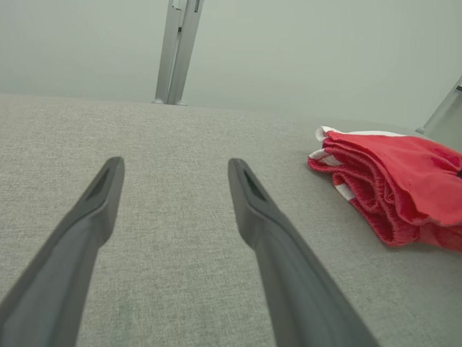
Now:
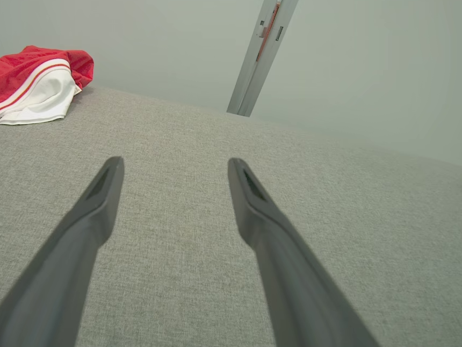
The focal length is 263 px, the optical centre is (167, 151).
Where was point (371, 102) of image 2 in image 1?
[299, 69]
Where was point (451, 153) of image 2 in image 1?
[376, 109]
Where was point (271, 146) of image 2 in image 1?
[195, 142]
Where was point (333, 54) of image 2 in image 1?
[256, 22]
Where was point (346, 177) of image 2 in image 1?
[284, 166]
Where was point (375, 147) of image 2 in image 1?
[309, 119]
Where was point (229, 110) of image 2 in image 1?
[157, 95]
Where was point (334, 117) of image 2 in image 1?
[266, 88]
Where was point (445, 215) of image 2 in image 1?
hidden
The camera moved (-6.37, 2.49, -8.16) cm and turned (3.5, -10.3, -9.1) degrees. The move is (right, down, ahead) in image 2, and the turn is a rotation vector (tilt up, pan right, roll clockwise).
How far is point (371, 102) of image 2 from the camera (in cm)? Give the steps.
Same point in image 1: (299, 69)
Lens distortion: too large to triangulate
Estimated depth ≈ 74.0 cm
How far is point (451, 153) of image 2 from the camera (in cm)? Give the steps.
Same point in image 1: (376, 109)
Lens distortion: too large to triangulate
Estimated depth ≈ 80.3 cm
